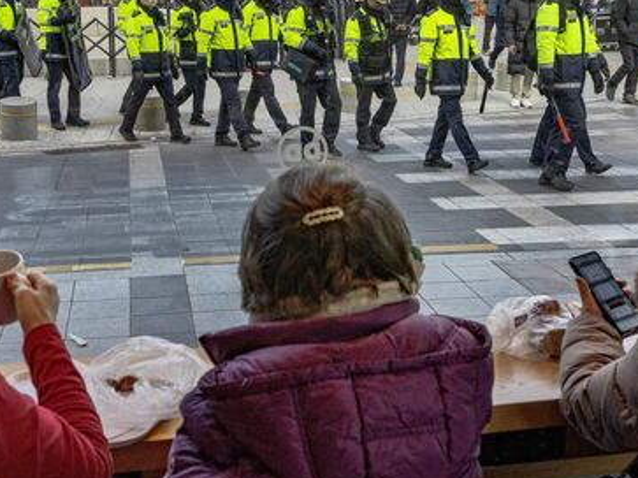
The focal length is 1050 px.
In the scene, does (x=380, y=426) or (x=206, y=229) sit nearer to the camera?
(x=380, y=426)

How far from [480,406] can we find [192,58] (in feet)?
34.2

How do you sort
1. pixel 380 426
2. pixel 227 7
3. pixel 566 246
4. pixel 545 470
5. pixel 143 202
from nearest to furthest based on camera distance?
pixel 380 426 → pixel 545 470 → pixel 566 246 → pixel 143 202 → pixel 227 7

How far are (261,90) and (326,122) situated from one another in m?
0.93

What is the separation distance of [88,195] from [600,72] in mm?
6720

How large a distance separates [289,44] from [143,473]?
8.81 m

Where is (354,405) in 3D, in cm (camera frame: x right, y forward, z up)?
(6, 169, -27)

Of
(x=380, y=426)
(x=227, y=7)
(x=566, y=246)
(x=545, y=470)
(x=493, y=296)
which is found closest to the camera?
(x=380, y=426)

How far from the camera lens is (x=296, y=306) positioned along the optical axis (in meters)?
1.85

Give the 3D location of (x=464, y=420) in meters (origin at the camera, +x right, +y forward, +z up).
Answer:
(0.25, 1.82, -0.31)

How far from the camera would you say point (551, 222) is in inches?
317

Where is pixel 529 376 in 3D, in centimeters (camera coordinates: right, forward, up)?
(55, 278, -36)

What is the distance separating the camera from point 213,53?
36.2 feet

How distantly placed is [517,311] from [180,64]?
9.46m

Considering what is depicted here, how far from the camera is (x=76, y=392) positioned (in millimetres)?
1828

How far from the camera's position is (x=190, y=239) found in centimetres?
748

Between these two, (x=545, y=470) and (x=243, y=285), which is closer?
(x=243, y=285)

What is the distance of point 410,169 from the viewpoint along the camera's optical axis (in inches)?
399

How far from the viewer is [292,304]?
6.07 feet

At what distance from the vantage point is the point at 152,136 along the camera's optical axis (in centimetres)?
1197

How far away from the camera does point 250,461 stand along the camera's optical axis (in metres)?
1.72

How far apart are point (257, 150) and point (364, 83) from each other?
1.34 m
